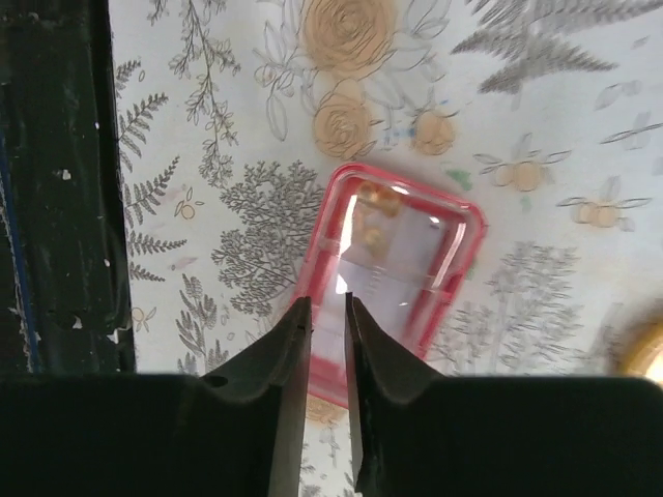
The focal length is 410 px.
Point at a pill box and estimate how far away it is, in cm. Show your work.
Pixel: (395, 240)
Edge pixels: (303, 264), (441, 317)
Span in pixels = √((441 - 303)² + (317 - 264)²) = 148 px
Real span ≈ 7.2 cm
Distance from the camera = focal length · real span / span in pixels = 410 · 7.2 / 148 = 19.9 cm
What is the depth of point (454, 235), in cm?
18.3
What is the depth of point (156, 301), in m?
0.23
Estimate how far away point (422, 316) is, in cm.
19.7
